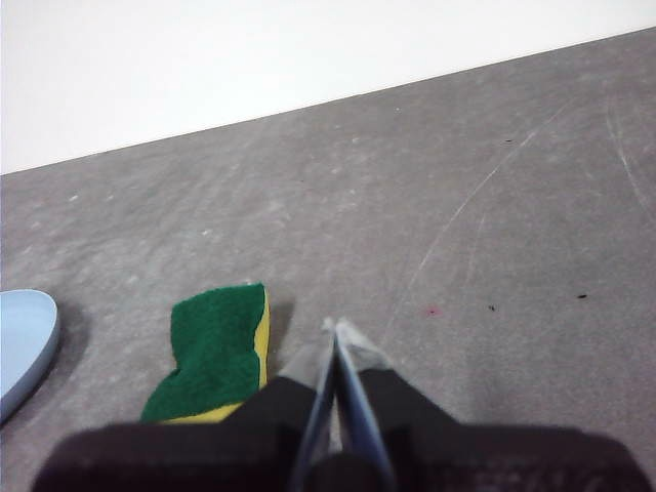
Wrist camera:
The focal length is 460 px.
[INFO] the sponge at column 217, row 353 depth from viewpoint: 28cm.
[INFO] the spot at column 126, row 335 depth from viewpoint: 37cm.
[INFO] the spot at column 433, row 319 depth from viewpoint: 30cm.
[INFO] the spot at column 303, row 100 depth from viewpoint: 76cm.
